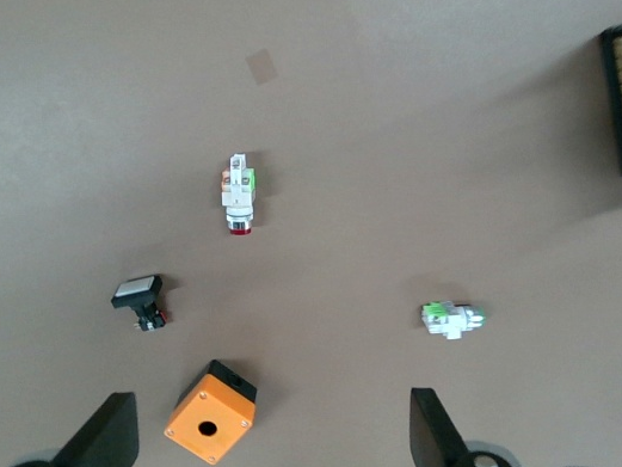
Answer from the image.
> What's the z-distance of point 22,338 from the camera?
56 cm
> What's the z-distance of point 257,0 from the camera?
45 cm
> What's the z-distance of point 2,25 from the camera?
45 cm
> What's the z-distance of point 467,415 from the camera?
60 cm
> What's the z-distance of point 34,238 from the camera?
52 cm
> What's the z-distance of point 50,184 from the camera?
50 cm
